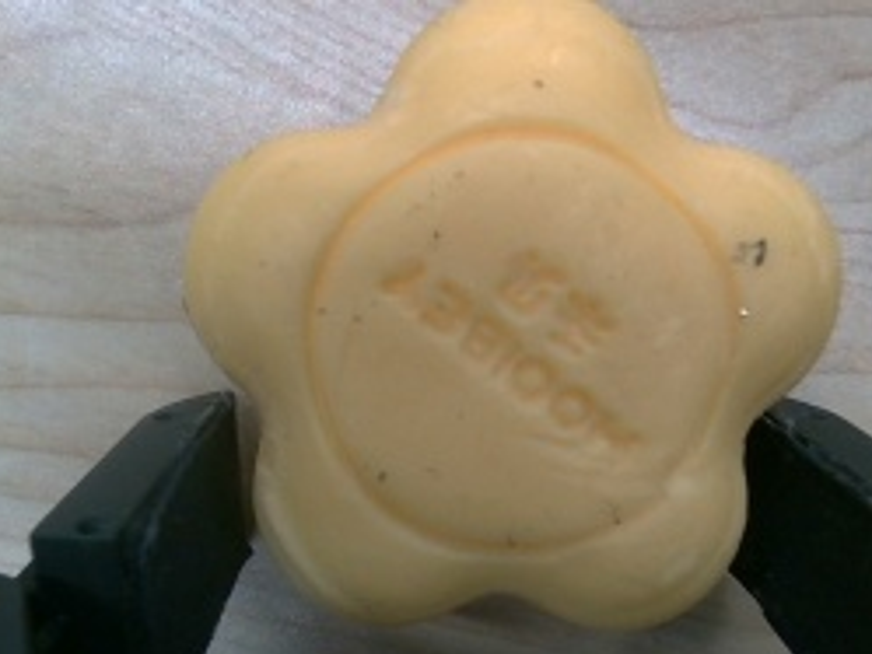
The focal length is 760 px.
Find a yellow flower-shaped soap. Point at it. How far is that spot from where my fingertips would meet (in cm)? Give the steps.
Where the fingertips would meet: at (500, 463), depth ≈ 11.2 cm
Yellow flower-shaped soap: at (516, 281), depth ≈ 6.2 cm
Forward = object depth - fingertip depth = 6.2 - 11.2 = -5.0 cm
Right of the fingertips ≈ -0.3 cm
Down from the fingertips ≈ -1.8 cm
Straight-line distance = √(forward² + right² + down²) = √((-5.0)² + (-0.3)² + (-1.8)²) = 5.3 cm
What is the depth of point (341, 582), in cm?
6.8
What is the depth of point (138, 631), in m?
0.06
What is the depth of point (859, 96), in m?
0.10
